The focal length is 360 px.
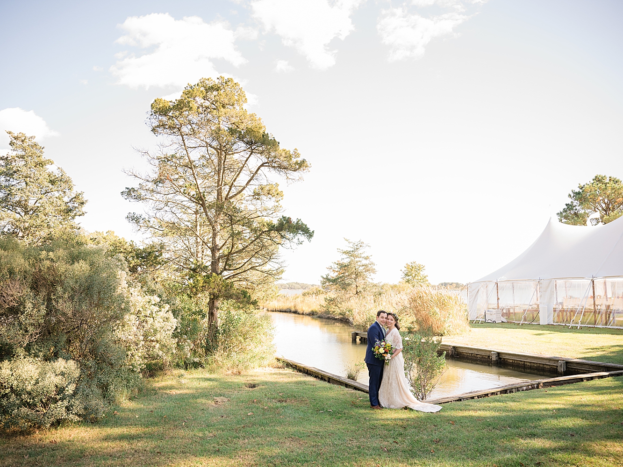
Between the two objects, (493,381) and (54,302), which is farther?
(493,381)

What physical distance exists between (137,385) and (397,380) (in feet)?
18.5

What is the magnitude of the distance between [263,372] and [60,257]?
6700mm

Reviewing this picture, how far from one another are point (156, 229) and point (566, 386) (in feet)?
41.3

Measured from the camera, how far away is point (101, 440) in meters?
5.33

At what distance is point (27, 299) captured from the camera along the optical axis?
5.68 m

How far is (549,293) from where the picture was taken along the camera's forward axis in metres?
22.2

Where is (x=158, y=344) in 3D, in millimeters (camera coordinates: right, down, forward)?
(-3905, 2843, 9183)

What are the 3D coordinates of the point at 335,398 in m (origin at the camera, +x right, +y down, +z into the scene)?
(0.51, 3.62, 8.03)

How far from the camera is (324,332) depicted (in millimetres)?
25582

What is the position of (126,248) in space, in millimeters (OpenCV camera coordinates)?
(-6451, 515, 12499)

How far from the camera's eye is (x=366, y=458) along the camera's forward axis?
4.73m

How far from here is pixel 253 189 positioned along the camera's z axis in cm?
1297

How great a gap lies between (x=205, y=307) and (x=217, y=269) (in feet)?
5.73

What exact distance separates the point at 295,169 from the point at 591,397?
9607 millimetres

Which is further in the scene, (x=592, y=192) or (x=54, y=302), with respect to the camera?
(x=592, y=192)

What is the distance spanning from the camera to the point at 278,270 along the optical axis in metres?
12.8

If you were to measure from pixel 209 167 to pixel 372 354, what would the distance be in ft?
29.8

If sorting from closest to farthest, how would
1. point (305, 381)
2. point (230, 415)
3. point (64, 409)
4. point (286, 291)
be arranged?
point (64, 409) < point (230, 415) < point (305, 381) < point (286, 291)

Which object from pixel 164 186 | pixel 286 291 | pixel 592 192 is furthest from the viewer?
pixel 286 291

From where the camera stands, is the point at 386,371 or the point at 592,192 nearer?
the point at 386,371

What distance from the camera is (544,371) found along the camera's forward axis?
40.4 feet

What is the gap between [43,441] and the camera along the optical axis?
517cm
